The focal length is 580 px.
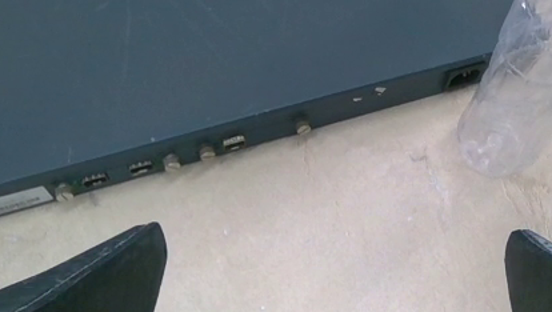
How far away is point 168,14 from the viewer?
430 millimetres

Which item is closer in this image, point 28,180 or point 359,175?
point 28,180

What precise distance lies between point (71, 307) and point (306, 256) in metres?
0.29

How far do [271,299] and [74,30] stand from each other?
0.23 m

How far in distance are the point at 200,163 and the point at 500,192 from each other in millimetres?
218

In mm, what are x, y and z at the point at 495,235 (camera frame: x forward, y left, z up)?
(389, -155, -56)

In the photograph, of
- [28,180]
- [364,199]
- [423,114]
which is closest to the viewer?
[28,180]

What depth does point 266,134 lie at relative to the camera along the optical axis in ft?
1.36

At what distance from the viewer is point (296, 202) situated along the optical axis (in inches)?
15.93

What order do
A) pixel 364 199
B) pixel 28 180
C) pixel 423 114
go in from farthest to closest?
pixel 423 114, pixel 364 199, pixel 28 180

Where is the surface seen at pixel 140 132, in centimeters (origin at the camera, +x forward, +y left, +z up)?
(38.3, 8.4, 1.5)

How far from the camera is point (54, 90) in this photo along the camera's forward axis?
0.40 meters

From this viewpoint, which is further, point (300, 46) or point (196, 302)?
point (300, 46)

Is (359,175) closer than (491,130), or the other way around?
(491,130)

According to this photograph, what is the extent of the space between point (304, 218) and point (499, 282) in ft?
0.46

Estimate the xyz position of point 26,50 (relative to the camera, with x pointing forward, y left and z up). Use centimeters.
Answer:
(41.5, 16.6, 7.2)

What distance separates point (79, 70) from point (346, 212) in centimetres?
20.4

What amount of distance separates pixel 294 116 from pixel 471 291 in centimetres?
16.9

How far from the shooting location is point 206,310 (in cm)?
37.2

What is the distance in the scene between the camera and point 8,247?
396 mm

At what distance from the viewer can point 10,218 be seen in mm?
404

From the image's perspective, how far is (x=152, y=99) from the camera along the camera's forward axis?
39.5 cm

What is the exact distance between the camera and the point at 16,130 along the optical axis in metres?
0.39
